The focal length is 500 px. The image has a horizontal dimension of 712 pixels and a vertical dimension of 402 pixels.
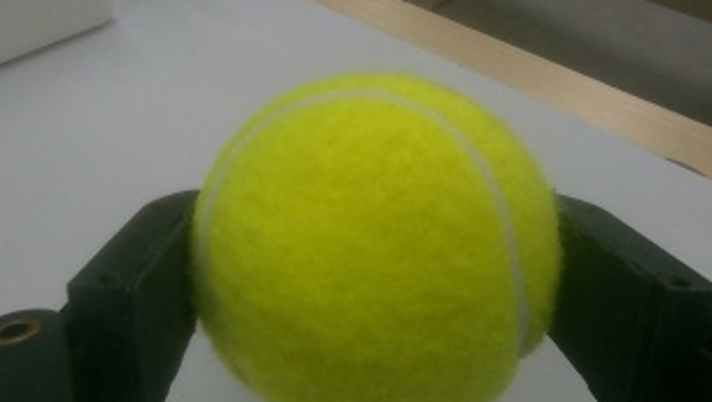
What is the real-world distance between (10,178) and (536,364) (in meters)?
0.253

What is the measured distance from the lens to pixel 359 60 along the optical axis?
33.8 centimetres

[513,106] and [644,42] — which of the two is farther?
[644,42]

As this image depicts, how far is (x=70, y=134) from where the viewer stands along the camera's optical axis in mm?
257

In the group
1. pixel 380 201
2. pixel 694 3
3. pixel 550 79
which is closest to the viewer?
pixel 380 201

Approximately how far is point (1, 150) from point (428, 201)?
25.7 centimetres

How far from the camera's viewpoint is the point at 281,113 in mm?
80

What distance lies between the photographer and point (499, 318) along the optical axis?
0.260 feet

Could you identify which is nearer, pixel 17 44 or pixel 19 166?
pixel 19 166

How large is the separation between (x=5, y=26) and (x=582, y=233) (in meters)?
0.325

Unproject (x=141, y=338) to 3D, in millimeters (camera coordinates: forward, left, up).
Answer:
(65, 29, -18)

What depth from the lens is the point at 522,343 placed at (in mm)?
85

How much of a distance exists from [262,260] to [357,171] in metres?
0.020

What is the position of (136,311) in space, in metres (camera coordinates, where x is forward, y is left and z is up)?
(0.065, 0.029, -0.015)

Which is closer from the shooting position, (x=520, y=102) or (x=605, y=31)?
(x=520, y=102)

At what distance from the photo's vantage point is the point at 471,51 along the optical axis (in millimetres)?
401

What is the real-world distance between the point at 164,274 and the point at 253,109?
227 mm

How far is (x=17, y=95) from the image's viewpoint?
0.272 meters

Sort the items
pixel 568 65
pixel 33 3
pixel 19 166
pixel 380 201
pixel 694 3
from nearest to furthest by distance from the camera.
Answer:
pixel 380 201 → pixel 19 166 → pixel 33 3 → pixel 694 3 → pixel 568 65

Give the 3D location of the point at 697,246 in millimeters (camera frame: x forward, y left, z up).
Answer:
(258, -168, -23)

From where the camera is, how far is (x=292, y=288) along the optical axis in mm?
74

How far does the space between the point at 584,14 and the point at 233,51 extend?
7.011ft

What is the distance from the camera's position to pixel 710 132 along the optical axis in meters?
0.359
